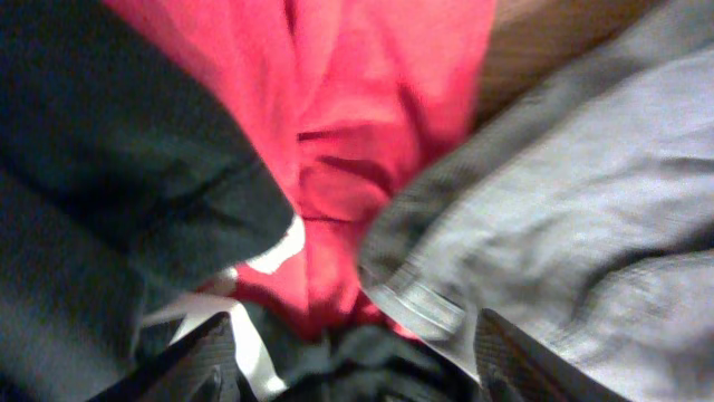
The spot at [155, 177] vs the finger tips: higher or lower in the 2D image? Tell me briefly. The spot at [155, 177] is higher in the 2D image.
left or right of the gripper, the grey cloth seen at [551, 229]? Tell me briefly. I'm going with right.
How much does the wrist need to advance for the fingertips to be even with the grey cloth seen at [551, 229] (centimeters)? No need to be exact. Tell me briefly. Roughly 6 cm ahead of the tips.
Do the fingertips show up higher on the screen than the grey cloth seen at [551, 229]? No.
